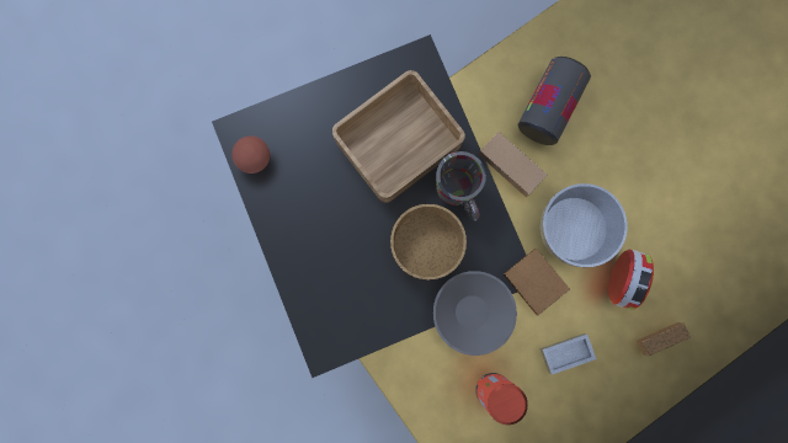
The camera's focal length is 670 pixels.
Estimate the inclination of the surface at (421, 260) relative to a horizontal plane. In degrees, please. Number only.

0

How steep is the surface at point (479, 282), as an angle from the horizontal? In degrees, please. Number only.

47

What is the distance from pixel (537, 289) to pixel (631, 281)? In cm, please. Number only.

13.6

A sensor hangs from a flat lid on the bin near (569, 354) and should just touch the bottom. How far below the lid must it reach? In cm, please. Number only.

1.4

